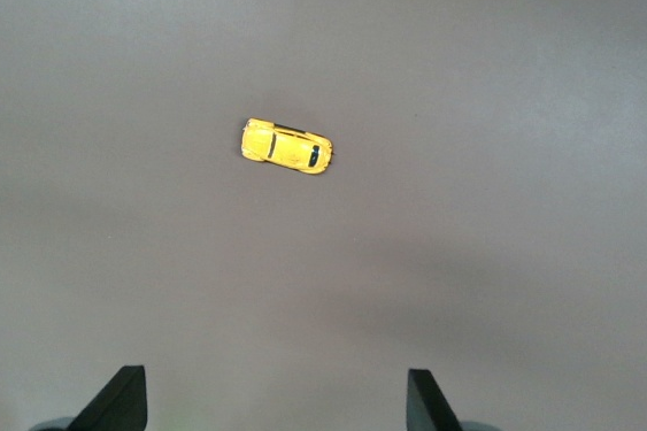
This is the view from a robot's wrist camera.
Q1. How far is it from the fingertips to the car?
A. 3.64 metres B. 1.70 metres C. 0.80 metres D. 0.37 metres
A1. D

